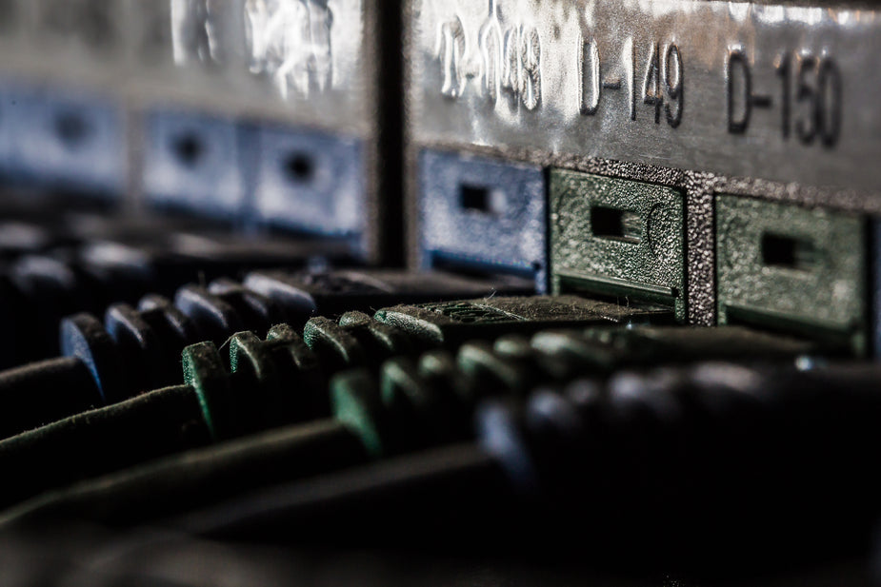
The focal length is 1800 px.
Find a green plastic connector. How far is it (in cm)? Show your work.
Position in the image: (793, 269)
Endpoints: (717, 224), (866, 315)
Span in the image = sqrt((866 - 717)**2 + (315 - 224)**2) = 175 px
Real span ~ 1.5 cm
Distance = focal length * real span / span in the image = 1800 * 1.5 / 175 = 15.4 cm
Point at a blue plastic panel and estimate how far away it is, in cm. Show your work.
Position in the image: (483, 215)
Endpoints: (419, 175), (546, 254)
Span in the image = sqrt((546 - 419)**2 + (254 - 175)**2) = 150 px
Real span ~ 1.7 cm
Distance = focal length * real span / span in the image = 1800 * 1.7 / 150 = 20.4 cm
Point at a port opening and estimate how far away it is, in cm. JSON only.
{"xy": [788, 252], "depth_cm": 15.9}
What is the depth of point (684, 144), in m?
0.169
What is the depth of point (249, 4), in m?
0.251
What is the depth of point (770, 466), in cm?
13.3
